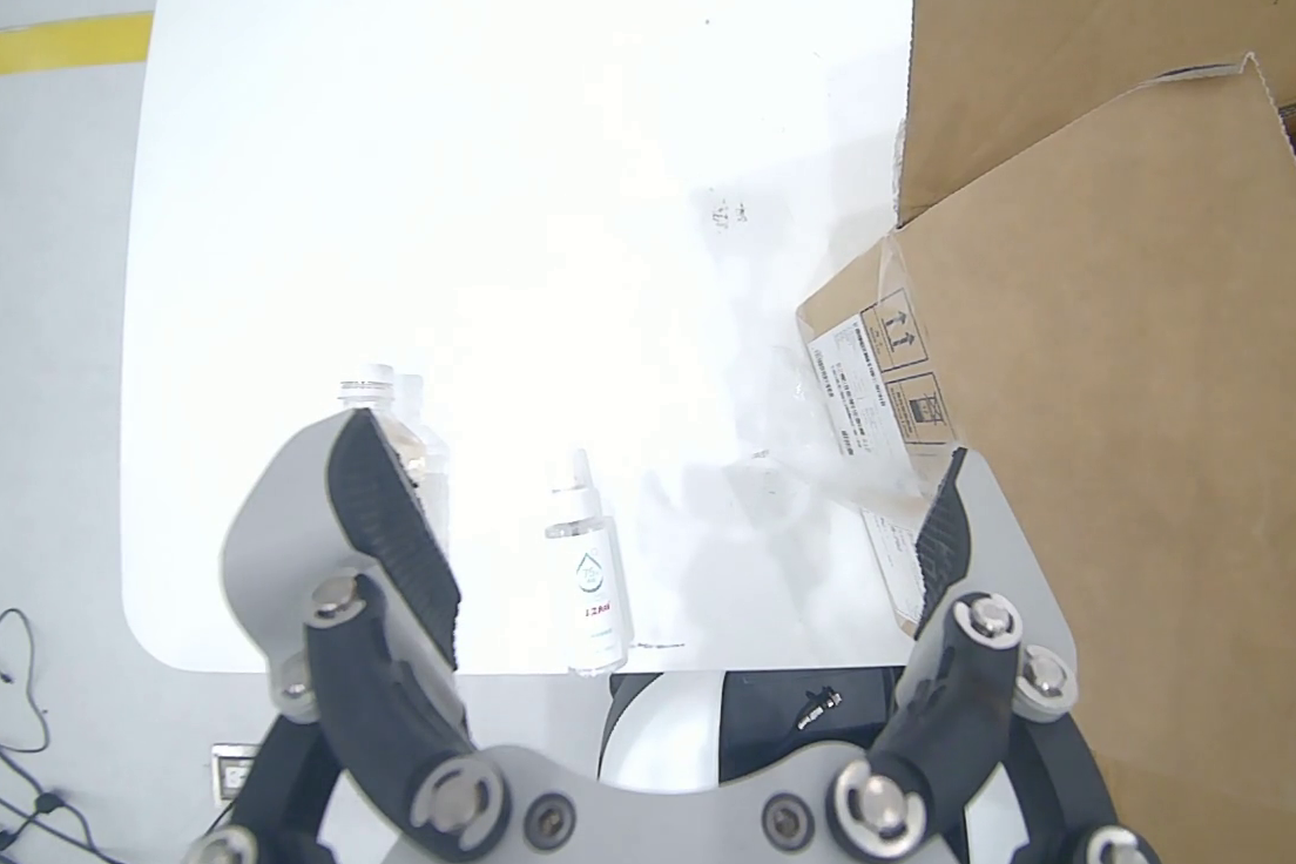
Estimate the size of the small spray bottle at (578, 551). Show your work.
Real size ~ 13.3 cm
Edge pixels: (562, 458), (601, 674)
Size in pixels = sqrt((601 - 562)**2 + (674 - 458)**2) = 219 px
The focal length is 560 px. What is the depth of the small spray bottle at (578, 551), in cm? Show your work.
Depth = focal length * real size / size in pixels = 560 * 13.3 / 219 = 34.0 cm
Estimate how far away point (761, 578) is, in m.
0.388
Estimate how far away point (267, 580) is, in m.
0.084
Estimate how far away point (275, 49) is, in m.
0.370
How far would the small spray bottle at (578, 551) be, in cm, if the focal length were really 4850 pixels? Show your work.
Depth = focal length * real size / size in pixels = 4850 * 13.3 / 219 = 294.5 cm
